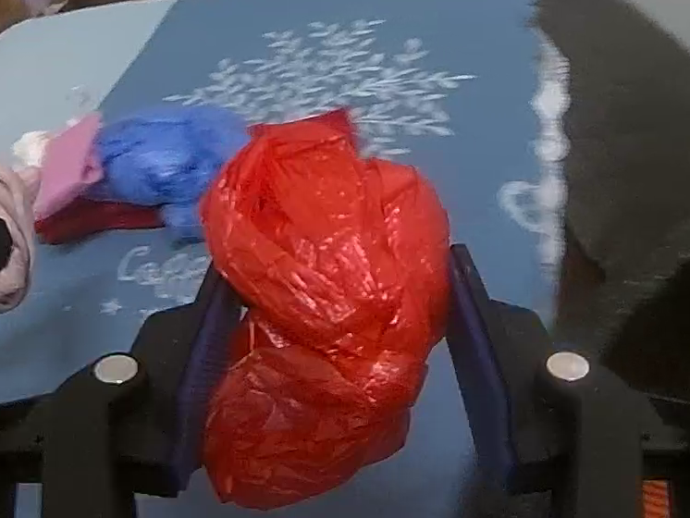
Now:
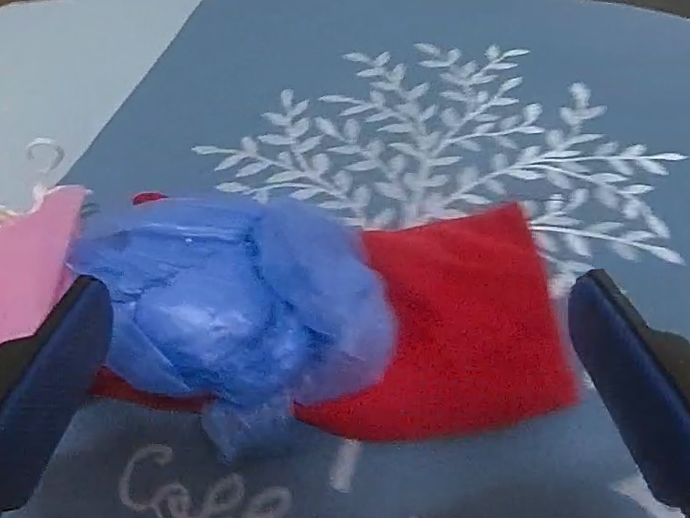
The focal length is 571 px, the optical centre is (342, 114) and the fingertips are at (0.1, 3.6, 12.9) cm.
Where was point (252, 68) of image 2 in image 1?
[203, 48]
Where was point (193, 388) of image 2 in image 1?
[155, 197]
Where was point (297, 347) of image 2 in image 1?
[208, 174]
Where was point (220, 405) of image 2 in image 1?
[169, 206]
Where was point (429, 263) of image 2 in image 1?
[289, 138]
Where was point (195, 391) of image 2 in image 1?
[155, 200]
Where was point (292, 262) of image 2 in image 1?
[210, 128]
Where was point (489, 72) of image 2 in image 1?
[354, 36]
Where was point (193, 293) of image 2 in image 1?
[156, 146]
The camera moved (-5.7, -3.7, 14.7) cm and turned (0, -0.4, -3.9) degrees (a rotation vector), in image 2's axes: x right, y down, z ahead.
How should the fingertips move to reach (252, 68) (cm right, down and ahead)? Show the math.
In image 1: (203, 48)
Lens distortion: too large to triangulate
Estimated depth: about 30.5 cm
Right of the camera = (x - centre x) * depth / focal length = (252 - 342) * 30.5 / 571 = -4.8 cm
Down from the camera = (y - centre y) * depth / focal length = (68 - 114) * 30.5 / 571 = -2.5 cm
From the fingertips = (right, down, depth) - fingertips = (-4.8, -2.5, 30.5) - (0.1, 3.6, 12.9) = (-4.9, -6.1, 17.6) cm
Between the fingers? no
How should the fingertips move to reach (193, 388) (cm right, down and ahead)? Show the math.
In image 1: (155, 197)
Lens distortion: too large to triangulate
Estimated depth: about 13.4 cm
Right of the camera: about -3.9 cm
Down from the camera: about 7.2 cm
From the fingertips = (right, down, depth) - fingertips = (-3.9, 7.2, 13.4) - (0.1, 3.6, 12.9) = (-4.0, 3.6, 0.5) cm
Between the fingers? no
